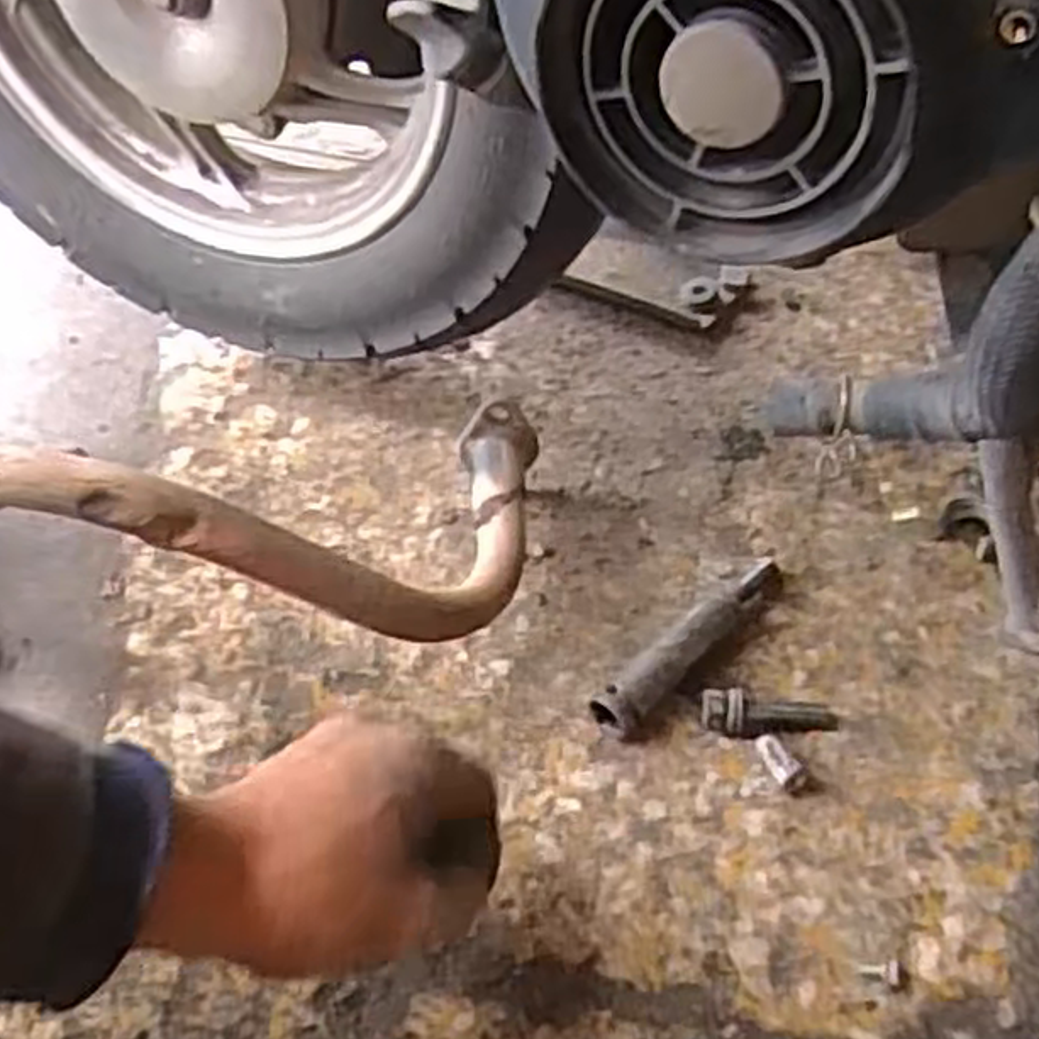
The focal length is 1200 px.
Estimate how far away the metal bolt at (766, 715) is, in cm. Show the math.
Edges: (700, 715), (837, 715)
Actual size ≈ 5.8 cm
Size in pixels = 837 - 700 = 137 px
Depth = focal length · actual size / size in pixels = 1200 · 5.8 / 137 = 50.8 cm
